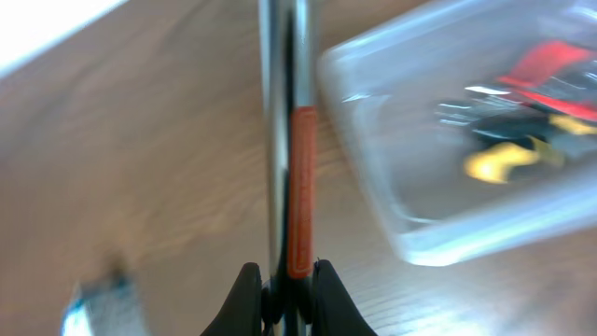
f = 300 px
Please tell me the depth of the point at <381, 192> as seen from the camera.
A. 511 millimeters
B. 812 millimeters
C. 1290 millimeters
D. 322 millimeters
D.

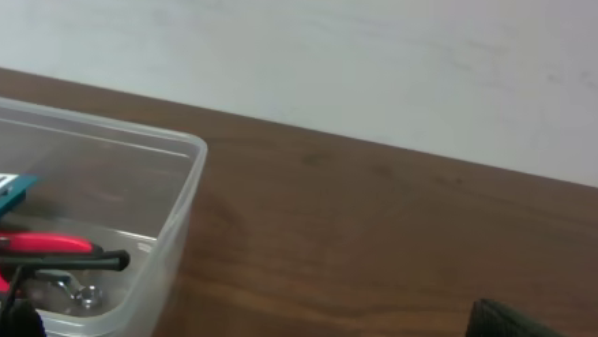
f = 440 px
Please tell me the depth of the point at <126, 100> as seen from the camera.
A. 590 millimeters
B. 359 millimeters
A.

